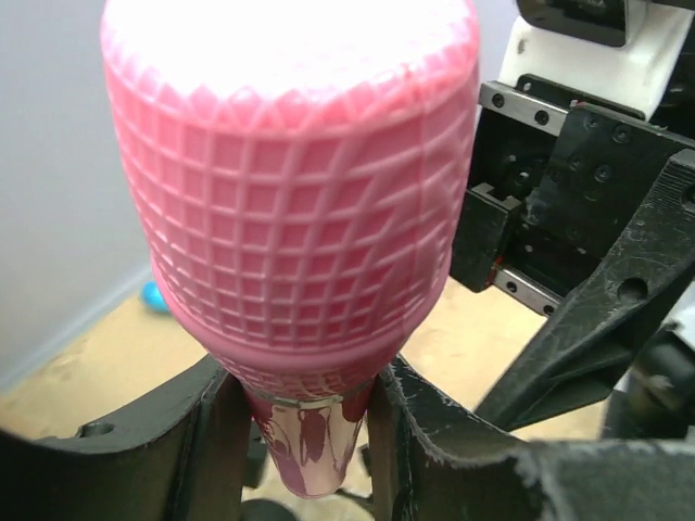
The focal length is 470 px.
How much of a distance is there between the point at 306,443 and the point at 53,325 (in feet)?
2.38

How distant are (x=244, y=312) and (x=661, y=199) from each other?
0.437 feet

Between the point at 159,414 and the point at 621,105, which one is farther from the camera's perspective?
the point at 621,105

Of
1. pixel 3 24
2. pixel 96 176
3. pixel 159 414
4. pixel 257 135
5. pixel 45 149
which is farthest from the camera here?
pixel 96 176

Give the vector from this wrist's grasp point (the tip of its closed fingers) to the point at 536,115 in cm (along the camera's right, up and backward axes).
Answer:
(8.2, 7.9, -2.7)

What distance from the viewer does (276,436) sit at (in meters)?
0.12

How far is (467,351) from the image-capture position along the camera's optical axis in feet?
2.14

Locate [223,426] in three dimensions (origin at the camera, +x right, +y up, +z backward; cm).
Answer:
(-2.7, -3.6, -9.9)

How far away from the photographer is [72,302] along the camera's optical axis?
70.7 centimetres

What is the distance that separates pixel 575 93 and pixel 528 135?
21mm

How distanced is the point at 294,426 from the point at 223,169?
0.07 m

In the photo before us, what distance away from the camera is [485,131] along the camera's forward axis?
19.0 centimetres

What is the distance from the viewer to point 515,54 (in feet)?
0.61

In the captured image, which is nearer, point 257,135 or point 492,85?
point 257,135

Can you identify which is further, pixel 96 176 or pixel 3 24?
pixel 96 176

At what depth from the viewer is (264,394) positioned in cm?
9.8

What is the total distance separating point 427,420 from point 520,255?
0.423ft

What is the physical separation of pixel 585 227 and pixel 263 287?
0.14 meters

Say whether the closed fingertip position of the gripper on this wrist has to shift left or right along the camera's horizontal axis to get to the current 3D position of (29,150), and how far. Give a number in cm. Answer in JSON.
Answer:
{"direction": "left", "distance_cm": 39.1}

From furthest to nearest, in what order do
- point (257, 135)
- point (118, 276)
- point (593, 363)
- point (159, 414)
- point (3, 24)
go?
point (118, 276)
point (3, 24)
point (593, 363)
point (159, 414)
point (257, 135)

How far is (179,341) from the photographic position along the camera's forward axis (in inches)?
27.12

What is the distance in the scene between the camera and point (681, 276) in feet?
0.45

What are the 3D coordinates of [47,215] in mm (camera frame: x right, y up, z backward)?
(-412, 62, -625)

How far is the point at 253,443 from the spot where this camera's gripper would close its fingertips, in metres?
0.21

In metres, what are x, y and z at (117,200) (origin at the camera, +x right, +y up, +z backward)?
(-0.359, 0.094, -0.717)

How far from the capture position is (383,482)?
0.314 ft

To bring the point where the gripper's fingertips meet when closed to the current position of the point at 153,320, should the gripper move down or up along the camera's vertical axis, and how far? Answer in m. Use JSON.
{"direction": "down", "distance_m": 0.069}
